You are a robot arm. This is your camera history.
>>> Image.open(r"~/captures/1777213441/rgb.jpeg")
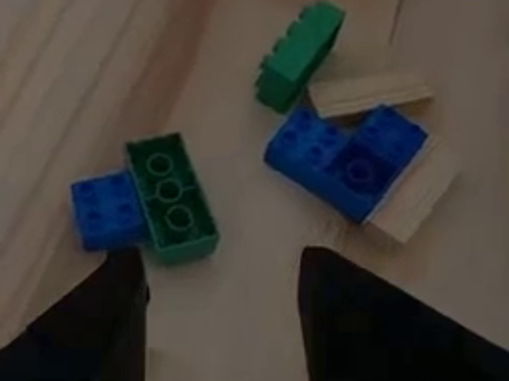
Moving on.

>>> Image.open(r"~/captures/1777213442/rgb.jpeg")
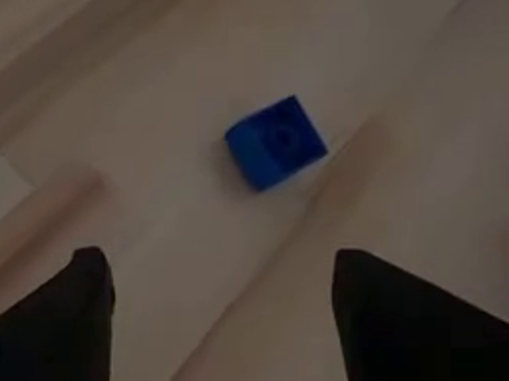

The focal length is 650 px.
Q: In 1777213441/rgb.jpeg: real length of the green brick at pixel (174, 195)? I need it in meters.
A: 0.068
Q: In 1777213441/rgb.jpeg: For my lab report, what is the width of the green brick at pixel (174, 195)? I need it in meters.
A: 0.031
